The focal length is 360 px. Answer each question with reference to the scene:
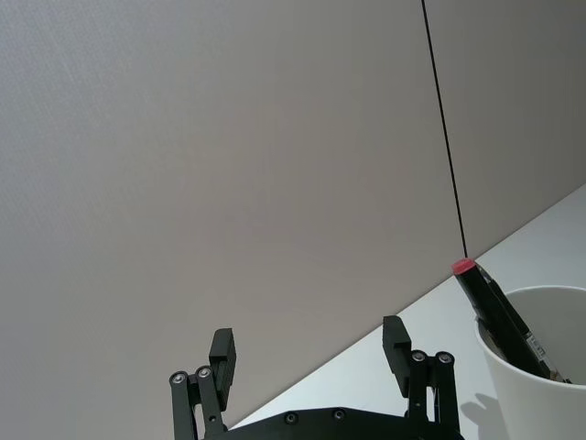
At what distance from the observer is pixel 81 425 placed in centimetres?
28.9

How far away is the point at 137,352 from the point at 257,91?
250 millimetres

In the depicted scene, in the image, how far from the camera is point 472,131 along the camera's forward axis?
46.9cm

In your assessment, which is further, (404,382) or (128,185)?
(128,185)

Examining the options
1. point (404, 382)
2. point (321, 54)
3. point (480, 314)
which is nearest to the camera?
point (404, 382)

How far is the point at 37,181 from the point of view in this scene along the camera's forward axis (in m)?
0.257

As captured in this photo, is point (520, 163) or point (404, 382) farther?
point (520, 163)

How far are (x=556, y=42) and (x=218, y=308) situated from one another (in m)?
0.594

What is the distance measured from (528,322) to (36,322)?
1.155 ft

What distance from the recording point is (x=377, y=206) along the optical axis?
1.345ft

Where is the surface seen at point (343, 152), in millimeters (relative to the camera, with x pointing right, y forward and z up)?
(52, 379, 65)

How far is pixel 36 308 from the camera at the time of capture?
0.265 meters

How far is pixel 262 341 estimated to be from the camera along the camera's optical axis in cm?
35.9

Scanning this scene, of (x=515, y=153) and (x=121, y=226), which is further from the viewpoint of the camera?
(x=515, y=153)

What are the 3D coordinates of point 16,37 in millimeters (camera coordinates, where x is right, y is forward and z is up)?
(-188, 242, 120)

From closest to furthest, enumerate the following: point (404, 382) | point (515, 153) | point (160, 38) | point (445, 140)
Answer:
point (404, 382)
point (160, 38)
point (445, 140)
point (515, 153)

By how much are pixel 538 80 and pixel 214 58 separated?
474mm

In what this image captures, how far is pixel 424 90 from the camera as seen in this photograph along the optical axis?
0.422m

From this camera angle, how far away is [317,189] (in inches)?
14.53

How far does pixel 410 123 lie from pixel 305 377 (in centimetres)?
30.9

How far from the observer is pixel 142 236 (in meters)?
0.296

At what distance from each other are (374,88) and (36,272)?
35.2 cm

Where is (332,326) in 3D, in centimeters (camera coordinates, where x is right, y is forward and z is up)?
(4.2, 39.9, -12.4)
